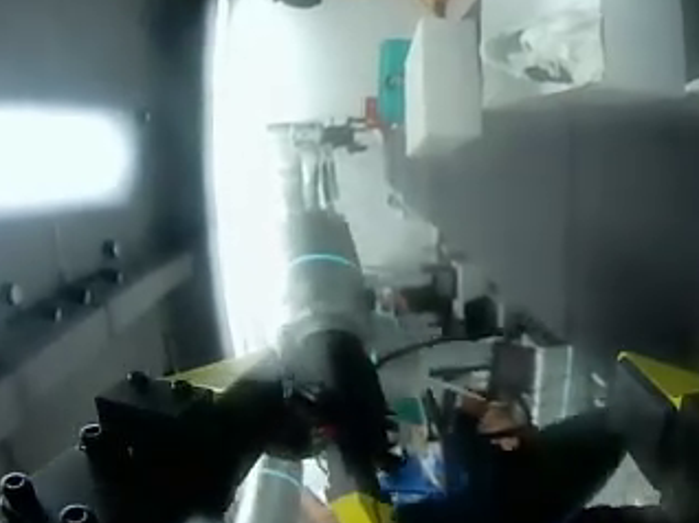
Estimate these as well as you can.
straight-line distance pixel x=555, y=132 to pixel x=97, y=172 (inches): 154.5
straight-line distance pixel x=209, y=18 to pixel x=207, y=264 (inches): 102.6
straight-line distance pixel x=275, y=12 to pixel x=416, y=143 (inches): 153.5
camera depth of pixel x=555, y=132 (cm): 64.1
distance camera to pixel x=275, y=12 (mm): 4294
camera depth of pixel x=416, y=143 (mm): 1244
